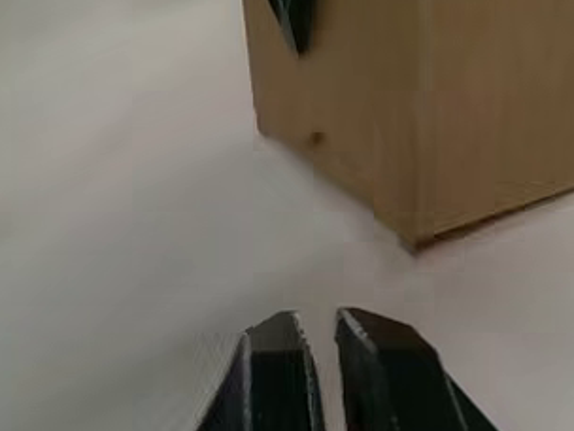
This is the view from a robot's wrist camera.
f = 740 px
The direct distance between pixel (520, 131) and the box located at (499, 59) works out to 0.9 inches.
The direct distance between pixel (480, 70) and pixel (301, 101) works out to 2.2 inches.
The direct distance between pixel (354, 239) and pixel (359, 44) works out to 2.1 inches.
